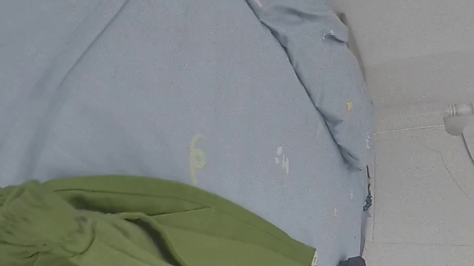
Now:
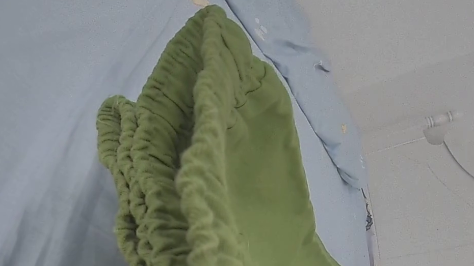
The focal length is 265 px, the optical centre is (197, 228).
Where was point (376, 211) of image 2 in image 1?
[379, 192]
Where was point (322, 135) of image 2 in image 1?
[324, 110]
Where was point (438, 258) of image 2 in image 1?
[430, 253]
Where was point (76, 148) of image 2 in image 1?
[2, 160]
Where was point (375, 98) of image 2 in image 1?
[401, 73]
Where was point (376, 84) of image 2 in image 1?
[405, 59]
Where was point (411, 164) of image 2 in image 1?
[423, 150]
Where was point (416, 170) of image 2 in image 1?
[427, 158]
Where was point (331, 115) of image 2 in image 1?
[336, 90]
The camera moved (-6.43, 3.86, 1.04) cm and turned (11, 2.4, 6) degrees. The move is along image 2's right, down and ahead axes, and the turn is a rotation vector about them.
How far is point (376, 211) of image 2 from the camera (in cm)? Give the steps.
Match in image 1: (379, 192)
Lens distortion: too large to triangulate
Estimated depth ≈ 100.8 cm
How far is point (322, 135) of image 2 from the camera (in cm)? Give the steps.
Match in image 1: (324, 110)
Lens distortion: too large to triangulate
Estimated depth ≈ 60.0 cm
